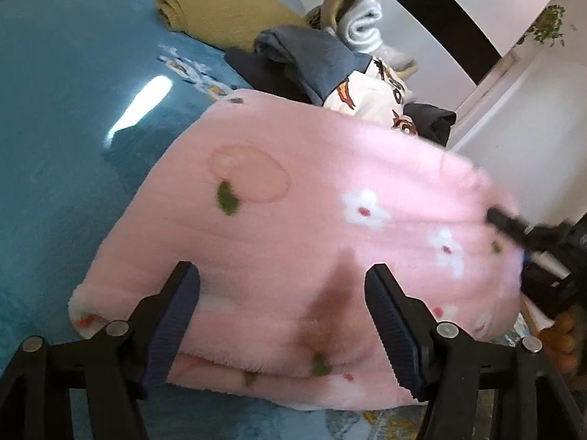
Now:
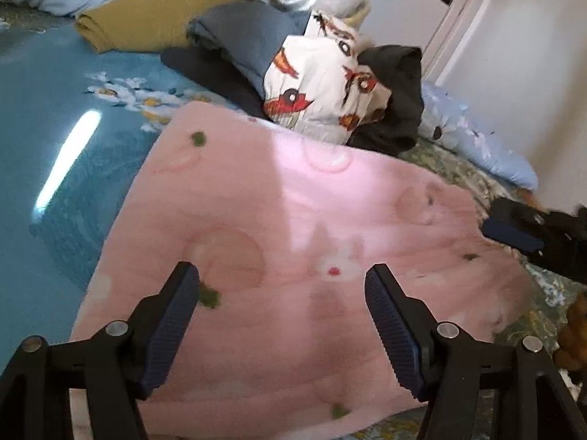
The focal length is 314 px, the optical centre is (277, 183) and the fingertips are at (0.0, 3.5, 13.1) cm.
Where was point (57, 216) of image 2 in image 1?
[131, 152]
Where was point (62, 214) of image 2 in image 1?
[136, 152]
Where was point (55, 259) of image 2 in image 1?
[125, 189]
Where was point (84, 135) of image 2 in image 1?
[157, 94]
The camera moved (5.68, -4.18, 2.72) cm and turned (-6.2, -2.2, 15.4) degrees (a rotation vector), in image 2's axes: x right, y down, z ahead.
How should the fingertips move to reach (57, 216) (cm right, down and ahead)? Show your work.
Match in image 1: (131, 152)
Lens distortion: too large to triangulate
Estimated depth ≈ 19.2 cm
Right of the camera ≈ -16.5 cm
Down from the camera ≈ 2.5 cm
Offset = (right, down, depth) - fingertips = (-16.5, 2.5, 19.2) - (0.0, 3.5, 13.1) = (-16.5, -1.0, 6.1) cm
If I closed now, would that point be between the fingertips? no
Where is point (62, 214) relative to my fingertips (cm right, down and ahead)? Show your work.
Match in image 1: (136, 152)
Lens distortion: too large to triangulate
Estimated depth ≈ 19.5 cm
Right of the camera ≈ -16.2 cm
Down from the camera ≈ 2.4 cm
Offset = (right, down, depth) - fingertips = (-16.2, 2.4, 19.5) - (0.0, 3.5, 13.1) = (-16.2, -1.1, 6.4) cm
If I closed now, would that point be between the fingertips? no
